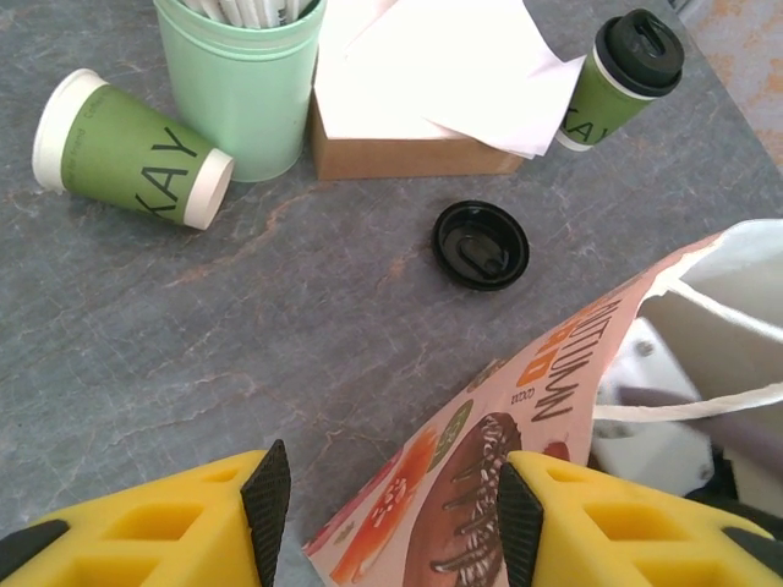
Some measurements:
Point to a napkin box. column 404, row 153
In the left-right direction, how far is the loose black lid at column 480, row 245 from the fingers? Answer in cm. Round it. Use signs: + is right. +8
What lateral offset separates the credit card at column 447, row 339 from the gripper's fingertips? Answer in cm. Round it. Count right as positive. no credit card in this image
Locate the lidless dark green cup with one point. column 130, row 148
